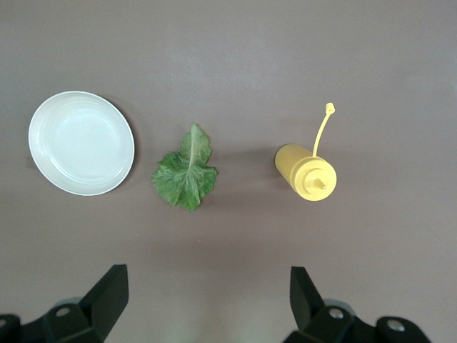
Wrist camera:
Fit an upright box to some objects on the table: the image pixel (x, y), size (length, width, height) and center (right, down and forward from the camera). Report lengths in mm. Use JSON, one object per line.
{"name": "yellow squeeze bottle", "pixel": [309, 175], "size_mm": [136, 64, 174], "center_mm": [142, -39, 462]}
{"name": "white plate", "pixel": [81, 142], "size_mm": [195, 191, 20], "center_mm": [-281, -52, 536]}
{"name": "green lettuce leaf", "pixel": [182, 178], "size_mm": [152, 112, 18], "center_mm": [-78, 1, 551]}

